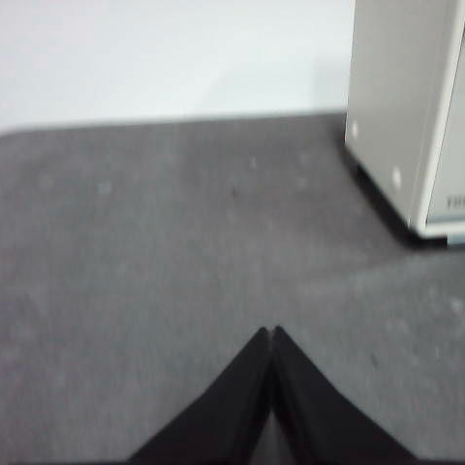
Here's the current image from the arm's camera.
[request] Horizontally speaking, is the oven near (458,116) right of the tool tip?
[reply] Yes
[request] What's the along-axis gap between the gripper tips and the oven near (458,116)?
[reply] 7.8in
